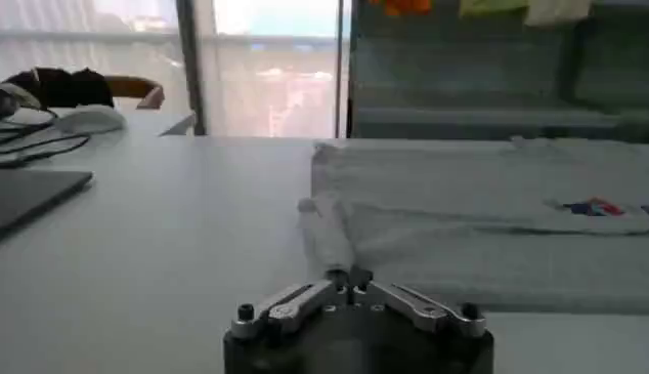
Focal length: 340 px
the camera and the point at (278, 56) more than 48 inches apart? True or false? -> true
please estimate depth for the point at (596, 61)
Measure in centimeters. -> It's 126.2 centimeters away.
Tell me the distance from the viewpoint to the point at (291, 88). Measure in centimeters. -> About 163.4 centimeters.
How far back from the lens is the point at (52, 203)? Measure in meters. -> Roughly 0.327 meters from the viewpoint.
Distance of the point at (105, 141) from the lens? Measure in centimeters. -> About 53.1 centimeters from the camera.
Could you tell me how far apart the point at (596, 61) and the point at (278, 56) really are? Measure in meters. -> ~1.284 meters
